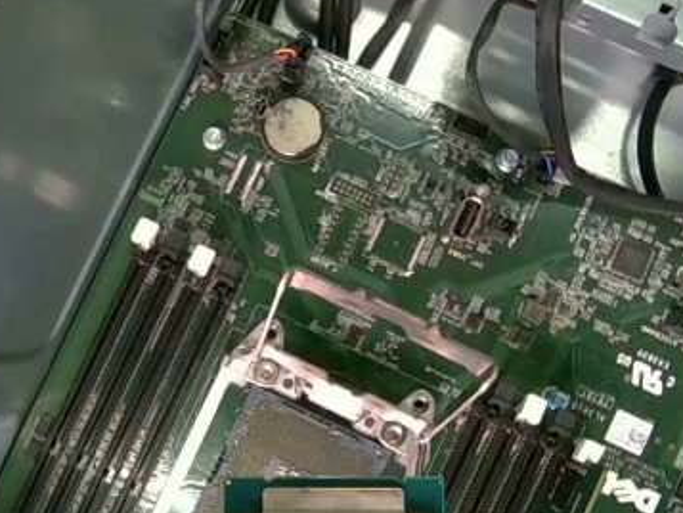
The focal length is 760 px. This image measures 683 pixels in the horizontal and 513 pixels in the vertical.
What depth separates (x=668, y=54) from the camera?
0.193 meters

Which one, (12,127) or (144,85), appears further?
(144,85)

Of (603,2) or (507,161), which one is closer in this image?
(603,2)

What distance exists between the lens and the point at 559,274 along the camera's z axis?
26.2cm

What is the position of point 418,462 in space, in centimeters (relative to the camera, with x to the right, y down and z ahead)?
(2.5, 6.7, 24.9)

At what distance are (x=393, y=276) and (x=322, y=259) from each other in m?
0.025

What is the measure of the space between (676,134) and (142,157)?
19.0cm

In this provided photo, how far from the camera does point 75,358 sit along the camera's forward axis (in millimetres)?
251

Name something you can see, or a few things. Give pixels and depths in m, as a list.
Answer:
- round coin battery (293, 129): 0.259 m
- cpu cover (410, 326): 0.258 m

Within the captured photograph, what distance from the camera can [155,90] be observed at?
24.0 cm

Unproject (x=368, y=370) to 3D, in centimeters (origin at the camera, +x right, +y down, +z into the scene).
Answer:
(0.9, 3.8, 25.7)

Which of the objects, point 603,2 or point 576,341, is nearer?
point 603,2

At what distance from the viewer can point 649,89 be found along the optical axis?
28.1 centimetres

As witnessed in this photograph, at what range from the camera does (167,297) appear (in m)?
0.253

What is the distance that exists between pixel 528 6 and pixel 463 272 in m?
0.102

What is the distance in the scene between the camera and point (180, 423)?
0.251 metres

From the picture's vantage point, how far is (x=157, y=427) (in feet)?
0.822

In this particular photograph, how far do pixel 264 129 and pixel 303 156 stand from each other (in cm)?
1.6
